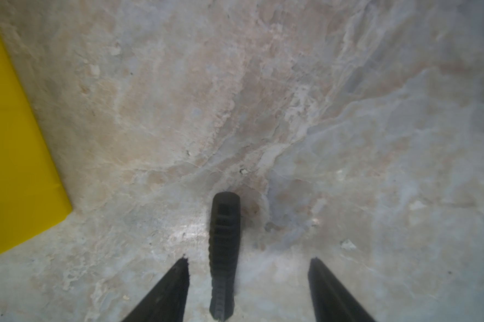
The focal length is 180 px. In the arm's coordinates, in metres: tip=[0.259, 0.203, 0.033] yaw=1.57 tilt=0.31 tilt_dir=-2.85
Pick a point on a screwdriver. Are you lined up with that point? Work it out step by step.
Screwdriver: pixel (219, 309)
Going straight down, the gripper lands at: (252, 243)
Error right in the image ≈ -0.019 m
Error up in the image ≈ -0.033 m
Image right, in the arm's axes = (cos(yaw), sin(yaw)) = (cos(1.57), sin(1.57)) = (0.001, 1.000)
Image up, in the arm's axes = (-sin(yaw), cos(yaw)) = (-1.000, 0.001)
Move = error right × image right + error up × image up = -0.019 × (0.001, 1.000) + (-0.033) × (-1.000, 0.001) = (0.033, -0.019) m
Target = tip + move = (0.259, 0.203) + (0.033, -0.019) = (0.292, 0.184) m
Length of the move = √(0.033² + (-0.019)²) = 0.038 m
Lined up (within 0.02 m)? 0.038 ≥ 0.02, so no
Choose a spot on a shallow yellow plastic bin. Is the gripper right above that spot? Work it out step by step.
Shallow yellow plastic bin: pixel (35, 205)
Going straight down, the gripper lands at: (252, 243)
Error right in the image ≈ -0.115 m
Error up in the image ≈ 0.029 m
Image right, in the arm's axes = (cos(yaw), sin(yaw)) = (cos(1.57), sin(1.57)) = (0.001, 1.000)
Image up, in the arm's axes = (-sin(yaw), cos(yaw)) = (-1.000, 0.001)
Move = error right × image right + error up × image up = -0.115 × (0.001, 1.000) + 0.029 × (-1.000, 0.001) = (-0.029, -0.115) m
Target = tip + move = (0.259, 0.203) + (-0.029, -0.115) = (0.230, 0.088) m
Length of the move = √((-0.029)² + (-0.115)²) = 0.119 m
Lined up (within 0.02 m)? 0.119 ≥ 0.02, so no
